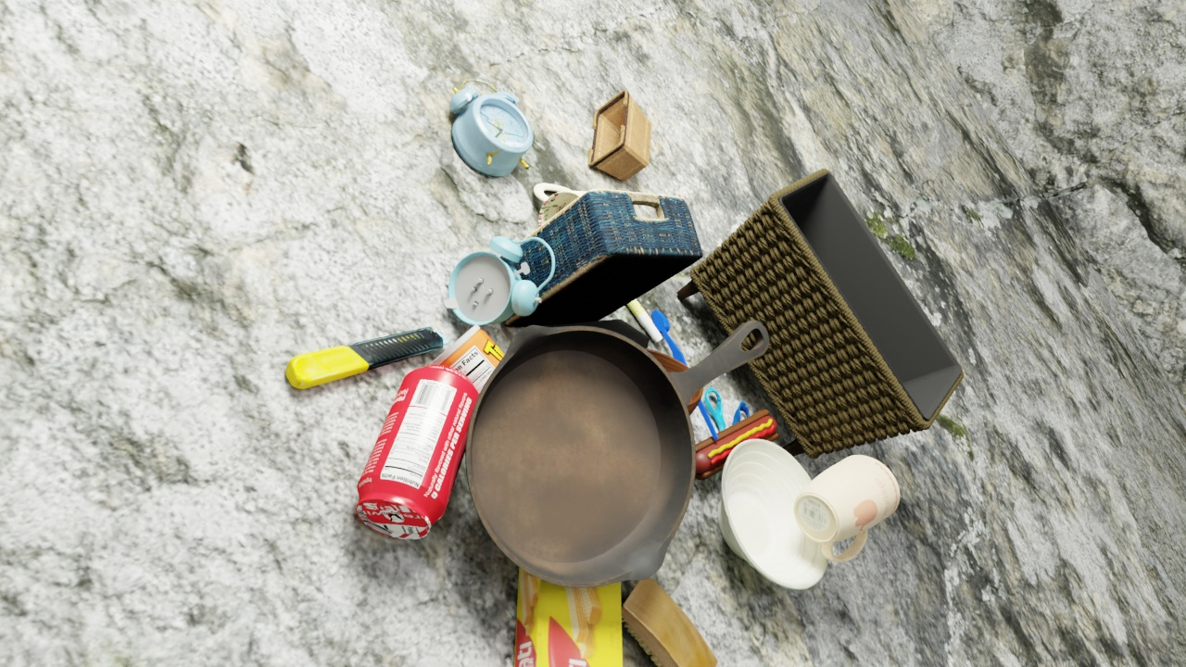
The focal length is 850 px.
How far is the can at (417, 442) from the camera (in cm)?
73.3
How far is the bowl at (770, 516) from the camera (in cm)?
98.6
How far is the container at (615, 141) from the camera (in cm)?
115.2
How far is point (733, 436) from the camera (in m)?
0.996
